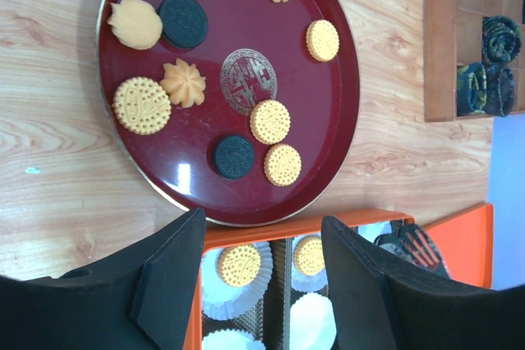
<question>where is the golden cookie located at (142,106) relative to the camera? answer as x, y, z in inches, using x right, y forward, z up.</question>
<answer>(-4.1, 10.6, 2.4)</answer>
